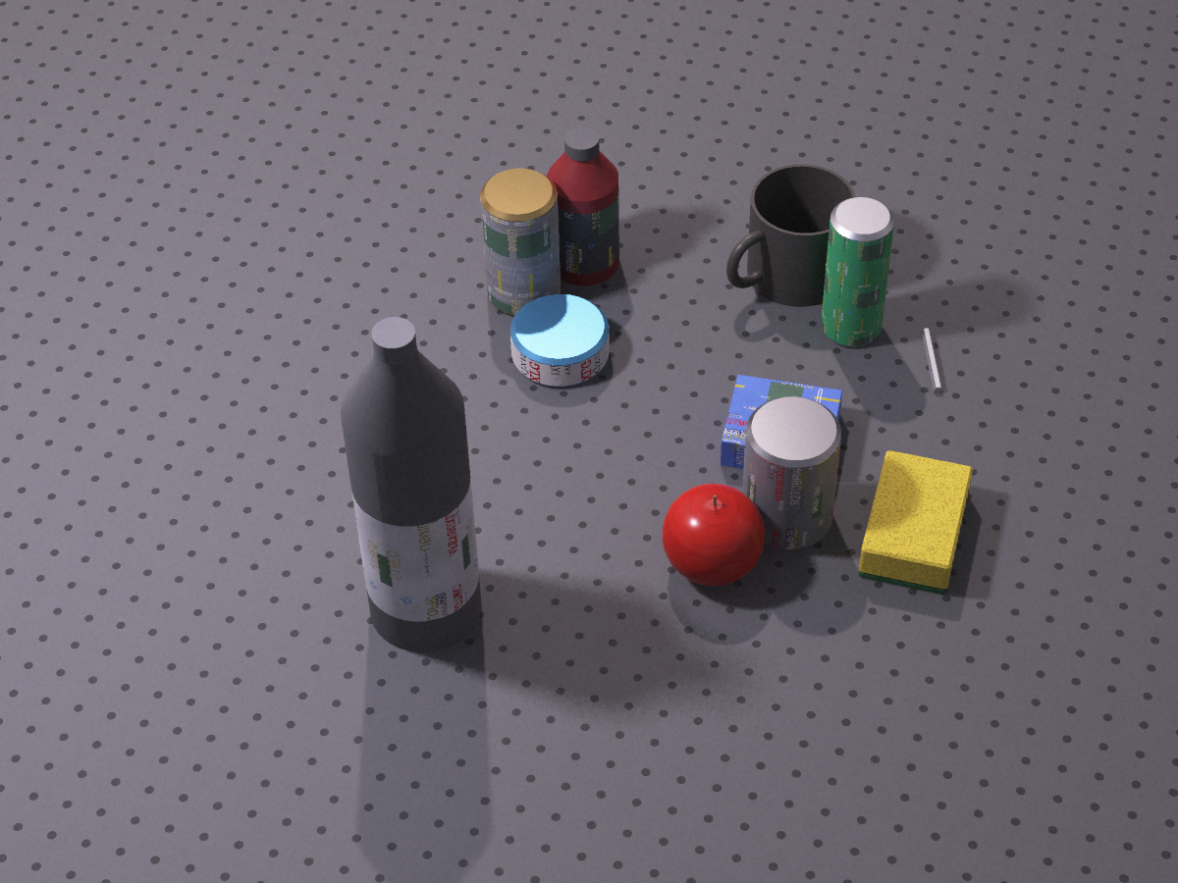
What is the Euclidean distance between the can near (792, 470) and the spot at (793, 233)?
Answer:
approx. 28 centimeters
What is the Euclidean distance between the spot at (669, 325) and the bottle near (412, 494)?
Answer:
approx. 44 centimeters
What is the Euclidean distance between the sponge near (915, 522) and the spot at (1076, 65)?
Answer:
approx. 64 centimeters
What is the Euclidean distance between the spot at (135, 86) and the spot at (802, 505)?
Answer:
approx. 85 centimeters
